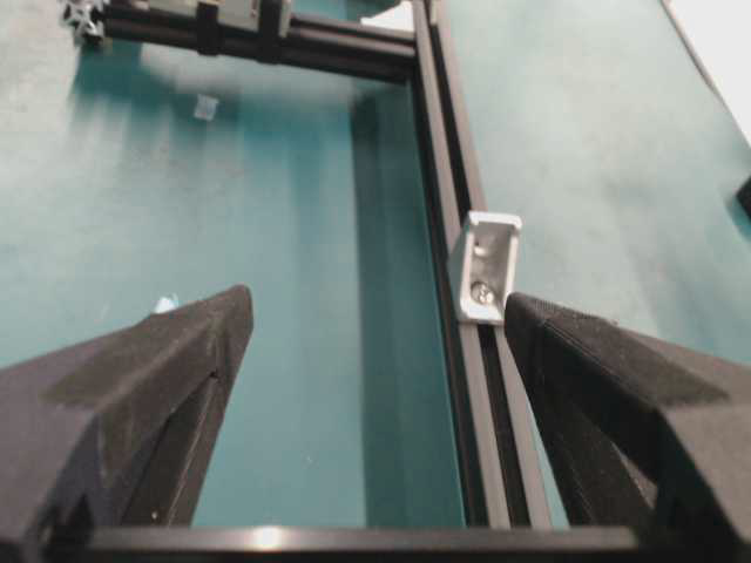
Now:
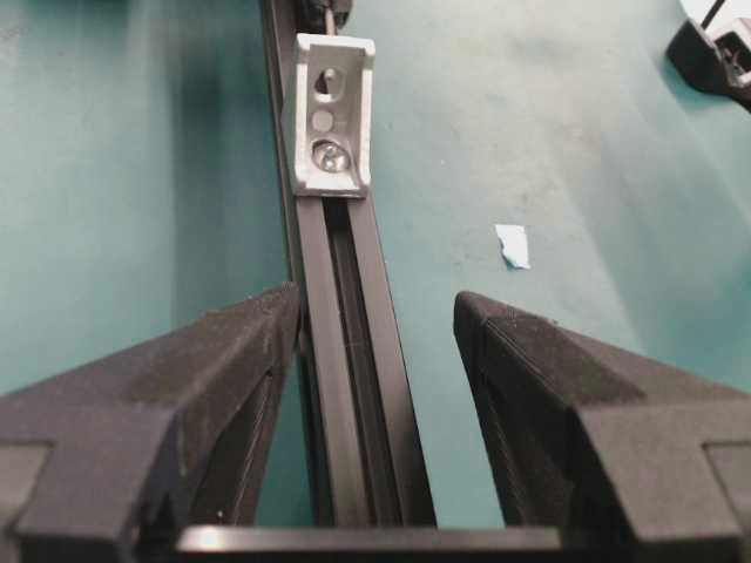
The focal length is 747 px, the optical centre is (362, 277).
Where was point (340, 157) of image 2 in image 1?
[490, 294]
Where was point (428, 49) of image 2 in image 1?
[542, 190]
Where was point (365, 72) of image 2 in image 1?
[513, 238]
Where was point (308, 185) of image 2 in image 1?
[468, 315]
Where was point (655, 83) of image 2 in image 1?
[725, 222]
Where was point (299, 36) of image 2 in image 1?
[471, 214]
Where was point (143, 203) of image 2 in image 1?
[339, 310]
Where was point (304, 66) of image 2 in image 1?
[472, 234]
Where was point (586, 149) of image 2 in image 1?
[665, 278]
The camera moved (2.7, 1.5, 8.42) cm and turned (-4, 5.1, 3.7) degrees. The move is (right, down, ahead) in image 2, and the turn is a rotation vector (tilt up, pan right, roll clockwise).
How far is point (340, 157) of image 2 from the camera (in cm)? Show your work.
Match in image 1: (490, 294)
Lens distortion: small
With the camera's turn undone = (490, 294) rotated by (4, -5.1, -3.7) degrees = (422, 236)
Shift in x = 422 - 340 = 82 px
Pixels from centre = 422 - 362 = 60 px
Depth = (focal length * move right - pixels from centre * move ahead) / shift = (747 * 2.7 - 60 * 8.42) / 82 = (2016.9 - 505.2) / 82 = 1511.7 / 82 = 18.4 cm
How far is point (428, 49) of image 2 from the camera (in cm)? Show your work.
Match in image 1: (542, 190)
Lens distortion: small
With the camera's turn undone = (542, 190) rotated by (4, -5.1, -3.7) degrees = (467, 129)
Shift in y = 129 - 49 = 80 px
Pixels from centre = 129 - 277 = -148 px
Depth = (focal length * move down - pixels from centre * move ahead) / shift = (747 * 1.5 - (-148) * 8.42) / 80 = (1120.5 - (-1246.16)) / 80 = 2366.66 / 80 = 29.6 cm
